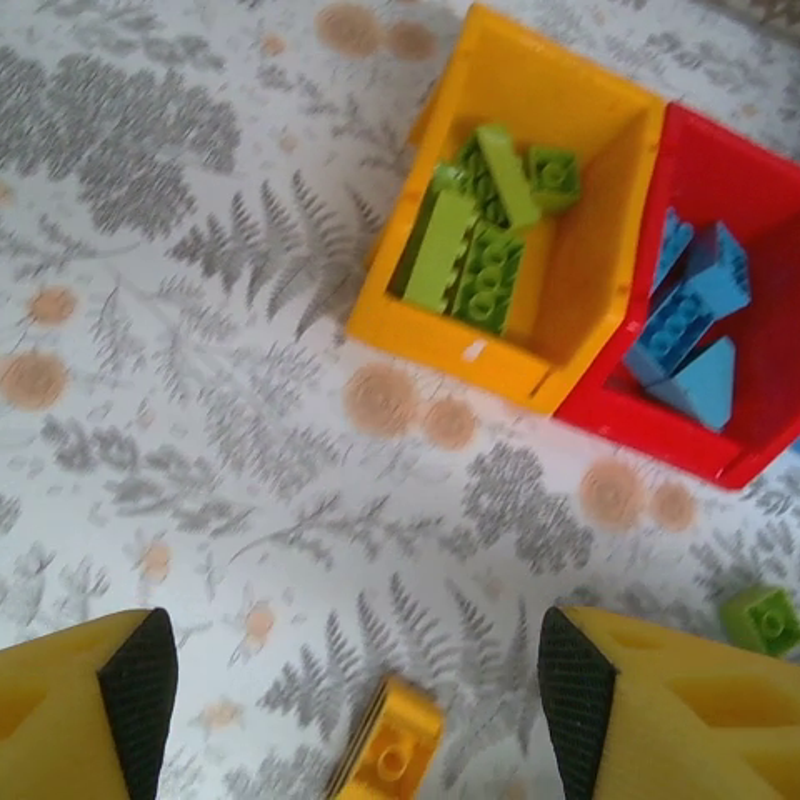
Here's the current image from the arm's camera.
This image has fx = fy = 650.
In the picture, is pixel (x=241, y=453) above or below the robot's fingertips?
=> Above
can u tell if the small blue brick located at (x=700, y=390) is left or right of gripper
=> Right
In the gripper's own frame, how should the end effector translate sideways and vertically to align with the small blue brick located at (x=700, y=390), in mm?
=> 199 mm to the right, 83 mm down
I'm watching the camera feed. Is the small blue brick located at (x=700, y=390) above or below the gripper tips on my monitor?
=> Above
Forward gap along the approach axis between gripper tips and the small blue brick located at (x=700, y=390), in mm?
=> Approximately 263 mm
